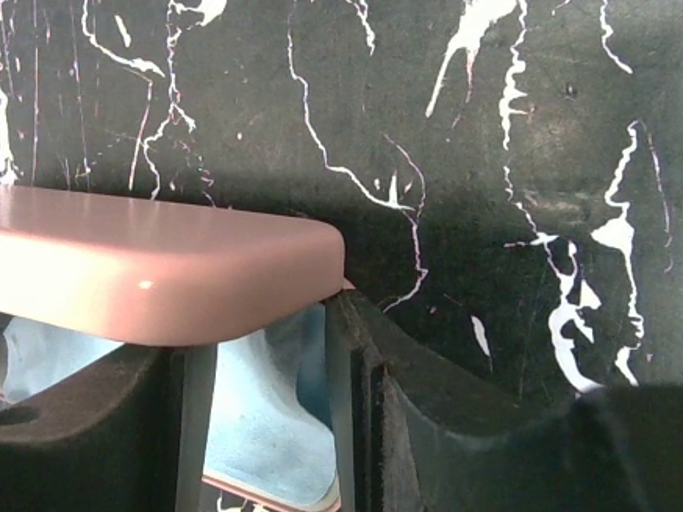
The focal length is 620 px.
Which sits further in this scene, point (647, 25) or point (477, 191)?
point (477, 191)

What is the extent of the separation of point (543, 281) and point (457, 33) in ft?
0.204

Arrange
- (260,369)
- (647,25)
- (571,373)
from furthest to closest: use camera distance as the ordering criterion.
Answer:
(260,369) > (571,373) > (647,25)

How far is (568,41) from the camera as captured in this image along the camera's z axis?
0.138 metres

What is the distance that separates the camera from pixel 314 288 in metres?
0.116

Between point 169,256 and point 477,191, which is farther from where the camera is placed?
point 477,191

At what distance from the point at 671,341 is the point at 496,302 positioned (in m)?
0.038

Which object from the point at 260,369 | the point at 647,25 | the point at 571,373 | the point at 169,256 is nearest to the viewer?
the point at 169,256

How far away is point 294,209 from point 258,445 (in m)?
0.069

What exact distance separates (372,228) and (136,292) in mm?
85

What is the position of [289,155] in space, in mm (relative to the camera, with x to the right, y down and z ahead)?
(-15, -28, 171)

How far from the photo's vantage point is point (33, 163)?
8.40 inches

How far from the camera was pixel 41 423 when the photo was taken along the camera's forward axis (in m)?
0.065

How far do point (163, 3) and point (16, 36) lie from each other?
68 millimetres

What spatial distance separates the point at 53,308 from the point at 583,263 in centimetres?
11.3

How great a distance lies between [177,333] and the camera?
0.092 meters

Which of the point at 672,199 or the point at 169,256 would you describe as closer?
the point at 169,256

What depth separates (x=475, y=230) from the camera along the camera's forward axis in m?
0.154

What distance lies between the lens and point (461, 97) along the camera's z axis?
14.9 centimetres

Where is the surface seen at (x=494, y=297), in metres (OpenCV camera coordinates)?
(0.037, 0.010, 0.155)

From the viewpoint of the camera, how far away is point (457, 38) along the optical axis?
0.147 meters

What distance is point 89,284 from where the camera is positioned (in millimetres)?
94

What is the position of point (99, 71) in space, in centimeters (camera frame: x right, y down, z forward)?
(-8.0, -6.1, 19.3)
